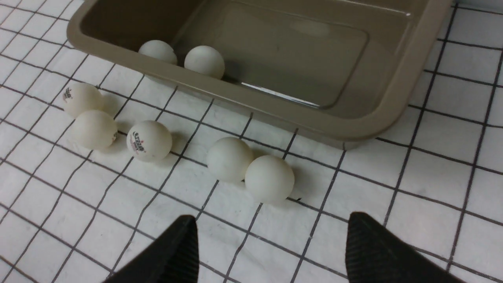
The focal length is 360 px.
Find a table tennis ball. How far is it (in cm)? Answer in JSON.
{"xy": [149, 136], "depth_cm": 31.8}
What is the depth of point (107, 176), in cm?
35.0
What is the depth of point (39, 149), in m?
0.388
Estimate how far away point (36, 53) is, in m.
0.470
